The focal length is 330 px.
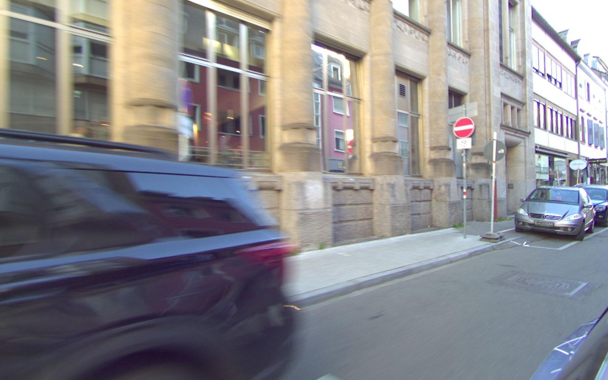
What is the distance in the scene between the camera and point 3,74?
4905 millimetres

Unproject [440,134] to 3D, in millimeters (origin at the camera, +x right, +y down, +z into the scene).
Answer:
(5002, -1951, 11996)

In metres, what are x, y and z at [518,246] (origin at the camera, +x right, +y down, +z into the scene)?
(5.73, 1.45, 8.79)

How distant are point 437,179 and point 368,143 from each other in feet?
11.7

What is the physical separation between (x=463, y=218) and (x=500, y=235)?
3.25 meters

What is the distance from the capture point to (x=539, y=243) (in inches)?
359

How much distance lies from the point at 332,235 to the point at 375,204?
8.00 ft

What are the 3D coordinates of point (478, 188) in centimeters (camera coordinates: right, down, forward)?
(744, -6, 1399)

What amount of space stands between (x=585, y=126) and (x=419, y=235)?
27.3 metres

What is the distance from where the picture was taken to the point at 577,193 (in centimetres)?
1126

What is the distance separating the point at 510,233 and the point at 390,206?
4.11m

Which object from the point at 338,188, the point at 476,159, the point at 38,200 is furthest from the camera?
the point at 476,159

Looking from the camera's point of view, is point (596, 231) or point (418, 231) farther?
point (596, 231)

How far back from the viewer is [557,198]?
10.6 m

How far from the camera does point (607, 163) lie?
32.0 m

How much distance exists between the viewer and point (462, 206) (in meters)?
12.3

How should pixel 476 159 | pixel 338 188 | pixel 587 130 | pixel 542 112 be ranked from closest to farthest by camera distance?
1. pixel 338 188
2. pixel 476 159
3. pixel 542 112
4. pixel 587 130

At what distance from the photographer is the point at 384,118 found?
9822mm

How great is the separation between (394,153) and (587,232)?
7669mm

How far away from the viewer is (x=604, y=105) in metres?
32.2

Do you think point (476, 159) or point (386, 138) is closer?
point (386, 138)

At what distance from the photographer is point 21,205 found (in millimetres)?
1227

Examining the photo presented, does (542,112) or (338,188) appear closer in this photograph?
(338,188)
